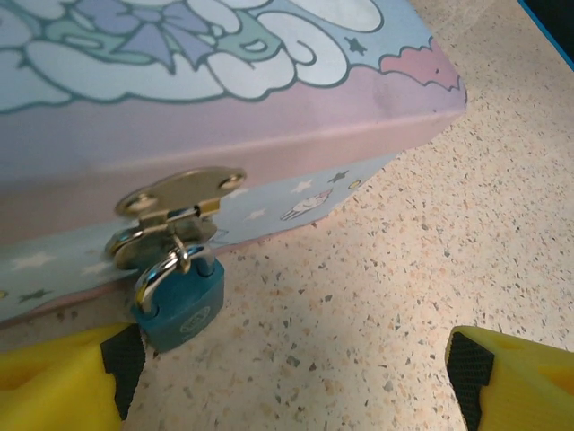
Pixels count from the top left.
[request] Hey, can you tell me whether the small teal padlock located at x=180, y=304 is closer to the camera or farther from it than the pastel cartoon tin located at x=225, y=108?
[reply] Farther
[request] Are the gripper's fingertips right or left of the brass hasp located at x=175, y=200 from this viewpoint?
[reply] Right
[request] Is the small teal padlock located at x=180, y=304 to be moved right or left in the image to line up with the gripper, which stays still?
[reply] Right
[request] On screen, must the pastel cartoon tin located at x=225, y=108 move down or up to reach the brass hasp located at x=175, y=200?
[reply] Down
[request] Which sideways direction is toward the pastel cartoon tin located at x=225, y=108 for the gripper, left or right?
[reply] Left
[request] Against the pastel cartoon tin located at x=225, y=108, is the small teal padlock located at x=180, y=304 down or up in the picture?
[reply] Down
